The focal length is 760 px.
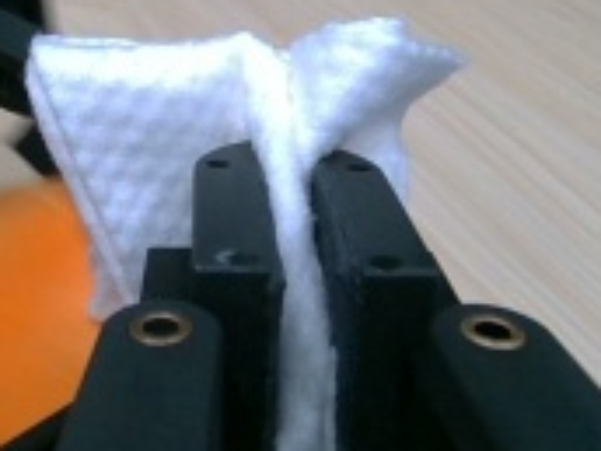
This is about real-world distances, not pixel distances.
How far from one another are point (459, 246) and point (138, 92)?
22.1cm

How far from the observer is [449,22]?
422 millimetres

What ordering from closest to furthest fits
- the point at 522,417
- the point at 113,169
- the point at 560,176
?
1. the point at 522,417
2. the point at 113,169
3. the point at 560,176

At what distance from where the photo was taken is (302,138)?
0.356 feet

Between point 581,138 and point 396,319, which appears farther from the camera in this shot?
point 581,138

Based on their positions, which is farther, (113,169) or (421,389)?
(113,169)

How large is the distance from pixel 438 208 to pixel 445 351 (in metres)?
0.254

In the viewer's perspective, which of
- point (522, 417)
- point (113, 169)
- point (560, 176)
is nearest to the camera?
point (522, 417)

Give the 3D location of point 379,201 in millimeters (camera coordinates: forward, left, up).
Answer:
(92, -9, 3)

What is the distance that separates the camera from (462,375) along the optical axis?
0.067 m

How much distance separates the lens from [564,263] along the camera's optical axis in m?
0.313

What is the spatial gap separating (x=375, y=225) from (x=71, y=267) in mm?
53

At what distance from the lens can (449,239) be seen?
0.309m

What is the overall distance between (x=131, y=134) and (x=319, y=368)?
0.044 metres

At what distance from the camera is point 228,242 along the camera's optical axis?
80 mm

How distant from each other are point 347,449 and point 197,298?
2.3 centimetres

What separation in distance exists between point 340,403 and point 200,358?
0.076ft

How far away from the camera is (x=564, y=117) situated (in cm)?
38.1

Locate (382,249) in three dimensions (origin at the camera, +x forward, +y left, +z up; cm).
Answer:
(8.1, -0.8, -0.2)

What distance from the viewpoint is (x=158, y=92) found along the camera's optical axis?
10.6 centimetres

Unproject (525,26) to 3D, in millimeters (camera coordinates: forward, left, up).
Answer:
(434, -125, 112)

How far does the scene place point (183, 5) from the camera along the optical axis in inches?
15.22

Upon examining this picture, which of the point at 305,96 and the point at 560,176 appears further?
the point at 560,176
